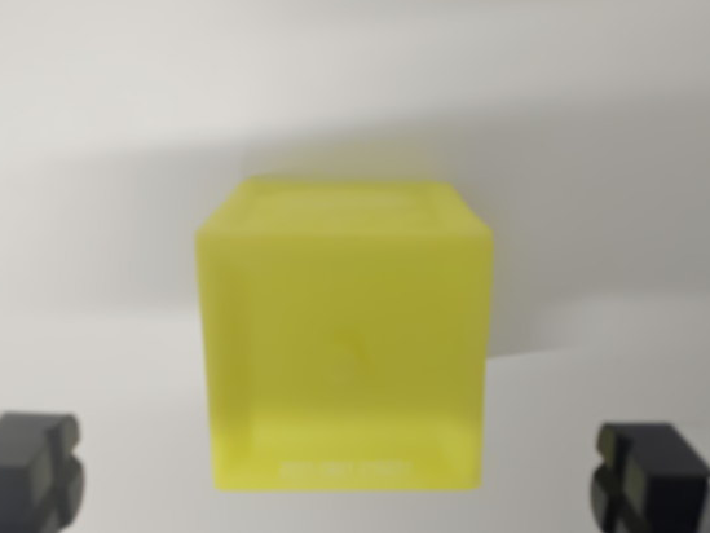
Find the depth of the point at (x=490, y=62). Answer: Around 0.160 metres.
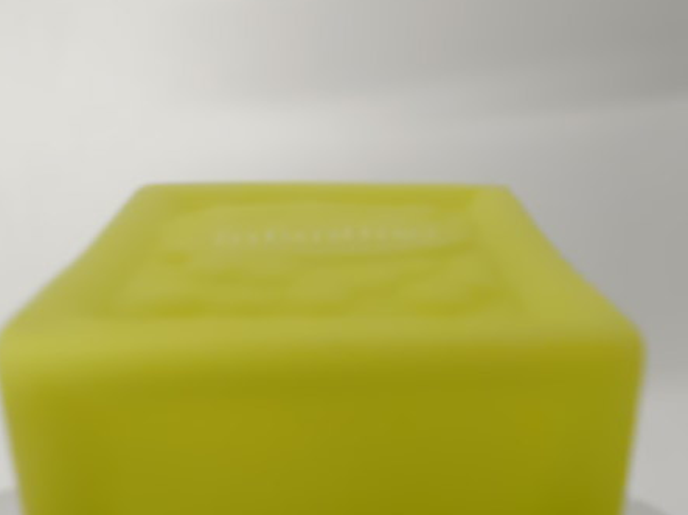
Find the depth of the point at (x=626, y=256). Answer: Around 0.383 metres.
